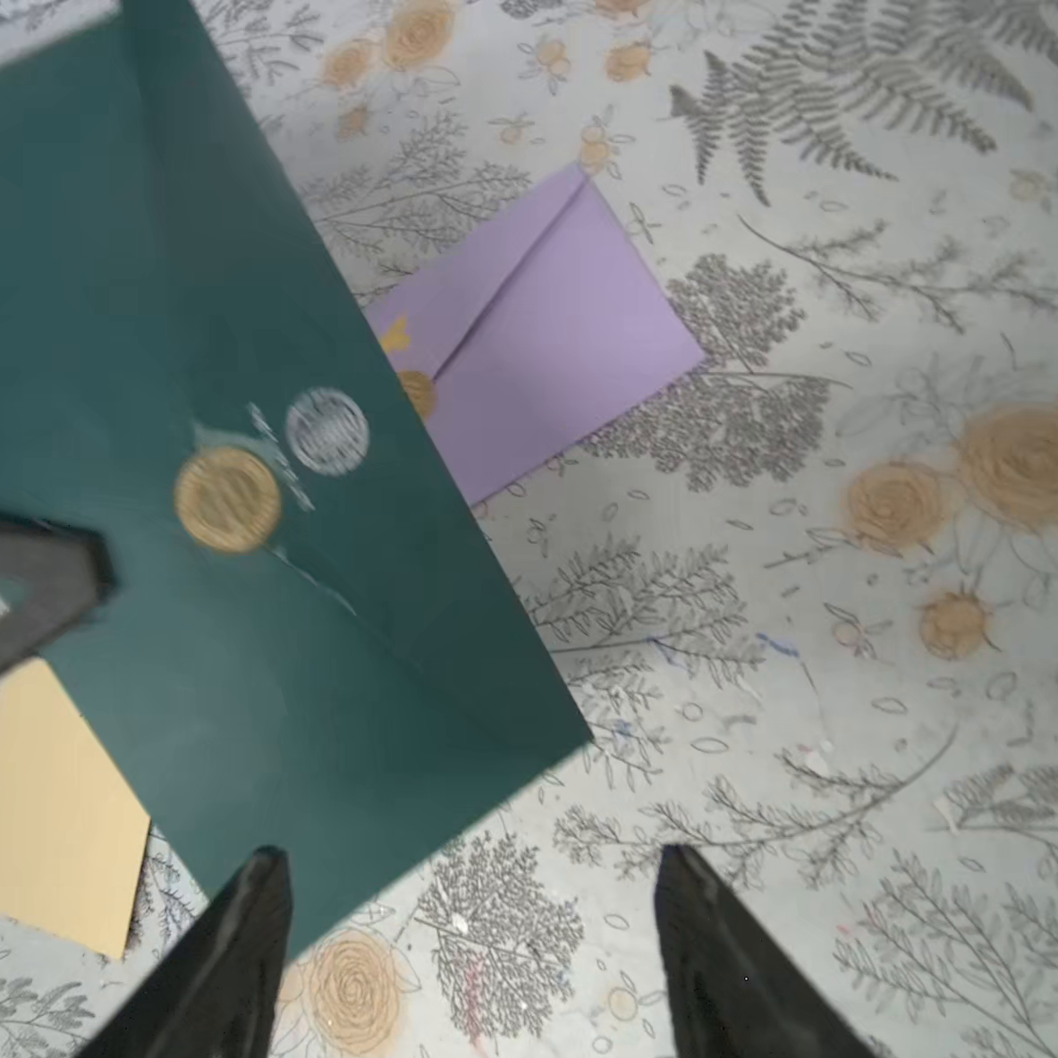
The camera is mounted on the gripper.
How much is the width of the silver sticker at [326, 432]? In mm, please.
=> 20 mm
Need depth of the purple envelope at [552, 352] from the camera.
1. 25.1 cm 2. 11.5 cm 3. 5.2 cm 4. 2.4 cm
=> 1.
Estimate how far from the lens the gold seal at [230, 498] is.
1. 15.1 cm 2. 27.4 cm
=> 1.
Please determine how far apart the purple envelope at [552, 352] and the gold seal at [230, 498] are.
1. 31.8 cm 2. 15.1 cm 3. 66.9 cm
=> 2.
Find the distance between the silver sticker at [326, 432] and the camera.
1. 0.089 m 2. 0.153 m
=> 2.
